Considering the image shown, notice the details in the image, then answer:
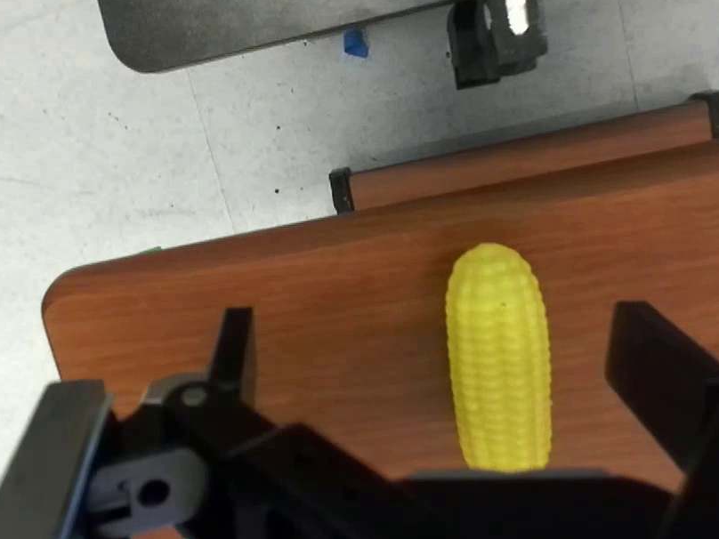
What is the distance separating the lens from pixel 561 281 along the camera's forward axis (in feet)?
0.79

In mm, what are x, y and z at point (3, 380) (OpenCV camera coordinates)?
(-675, 210, 1201)

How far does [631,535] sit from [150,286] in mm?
214

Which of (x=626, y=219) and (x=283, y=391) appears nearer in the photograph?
(x=626, y=219)

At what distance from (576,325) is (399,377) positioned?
69 mm

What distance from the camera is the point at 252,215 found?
1.04 metres

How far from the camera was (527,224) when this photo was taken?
235mm

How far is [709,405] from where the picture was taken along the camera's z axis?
5.06 inches

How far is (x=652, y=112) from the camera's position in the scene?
0.84m

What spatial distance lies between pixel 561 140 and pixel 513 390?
2.342ft

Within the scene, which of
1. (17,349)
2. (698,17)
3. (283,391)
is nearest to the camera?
(283,391)

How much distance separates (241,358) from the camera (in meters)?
0.13

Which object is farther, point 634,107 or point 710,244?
point 634,107

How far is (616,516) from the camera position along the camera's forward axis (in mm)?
91

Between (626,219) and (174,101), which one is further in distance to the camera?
(174,101)

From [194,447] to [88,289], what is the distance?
0.19 m

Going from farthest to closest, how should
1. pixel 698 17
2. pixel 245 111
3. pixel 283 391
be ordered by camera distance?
pixel 245 111 > pixel 698 17 > pixel 283 391

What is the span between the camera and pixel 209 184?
1.04 metres

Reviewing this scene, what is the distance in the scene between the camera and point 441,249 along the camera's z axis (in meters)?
0.24

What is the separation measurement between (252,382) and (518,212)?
0.13 m

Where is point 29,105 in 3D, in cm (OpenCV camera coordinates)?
(-54.1, -27.0, 103.8)

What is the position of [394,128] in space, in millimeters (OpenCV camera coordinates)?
(51, -210, 970)

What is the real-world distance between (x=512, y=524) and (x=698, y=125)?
2.773 feet
